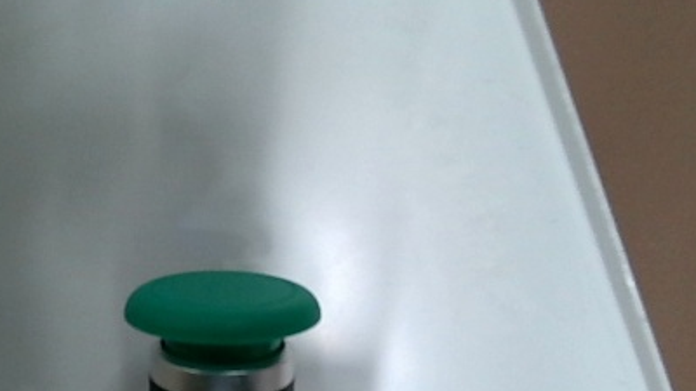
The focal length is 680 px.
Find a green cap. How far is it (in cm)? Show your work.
Position in the image: (223, 304)
Opposite edges: (126, 318), (319, 318)
Apparent span = 319 - 126 = 193 px
Physical span ≈ 4.0 cm
Depth = focal length * physical span / apparent span = 680 * 4.0 / 193 = 14.1 cm
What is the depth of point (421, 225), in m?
0.206
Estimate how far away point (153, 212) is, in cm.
19.9
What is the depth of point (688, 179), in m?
0.221
